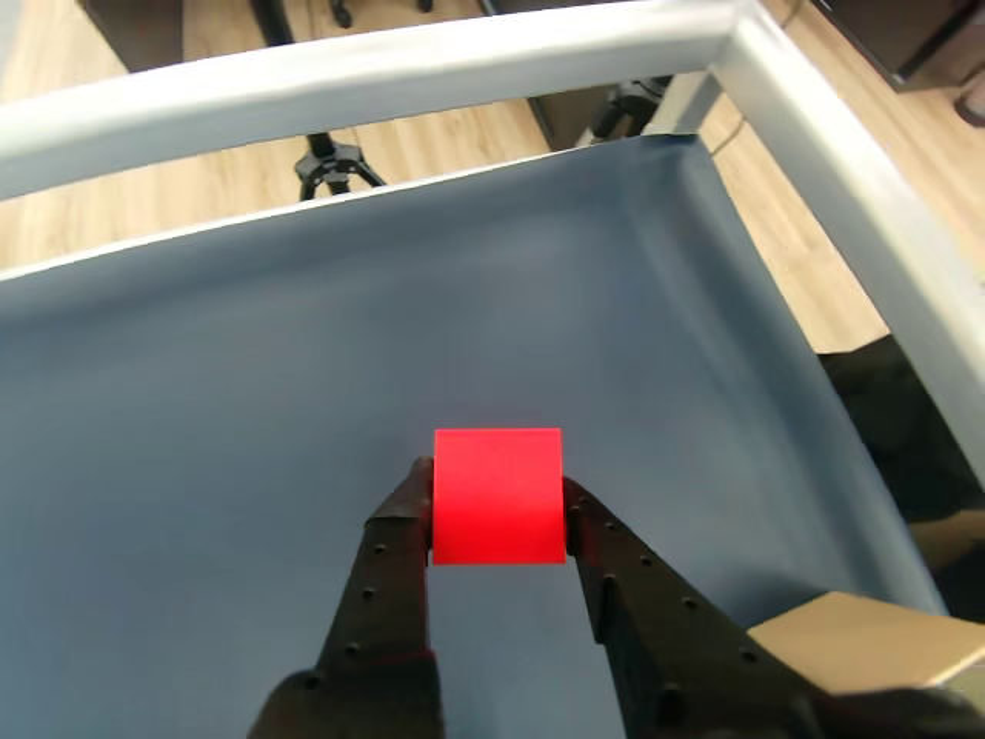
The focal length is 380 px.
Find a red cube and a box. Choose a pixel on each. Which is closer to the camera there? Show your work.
Red cube: at (496, 496), depth: about 11.4 cm
Box: at (862, 638), depth: about 16.7 cm
Compare the depths: 11.4 < 16.7
Closer: red cube
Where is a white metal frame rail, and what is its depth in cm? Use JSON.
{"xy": [831, 139], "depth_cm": 19.7}
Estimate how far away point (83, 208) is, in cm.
108.1
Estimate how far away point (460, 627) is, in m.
0.199
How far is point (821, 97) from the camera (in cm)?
20.3
